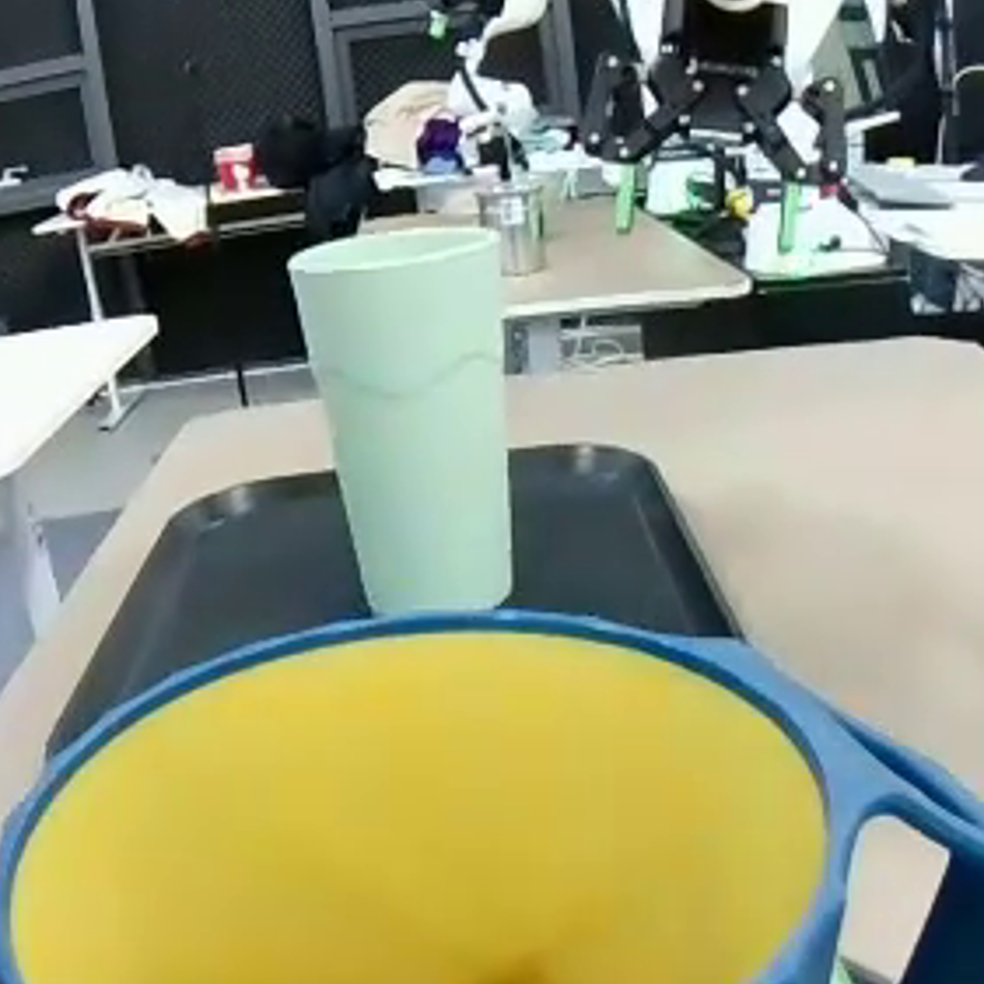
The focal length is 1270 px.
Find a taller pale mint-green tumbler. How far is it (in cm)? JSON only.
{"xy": [400, 306], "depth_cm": 48.1}
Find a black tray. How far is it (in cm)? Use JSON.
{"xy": [253, 565], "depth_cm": 62.2}
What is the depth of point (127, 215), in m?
3.908
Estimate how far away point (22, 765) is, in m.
0.464
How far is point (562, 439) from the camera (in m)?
0.767
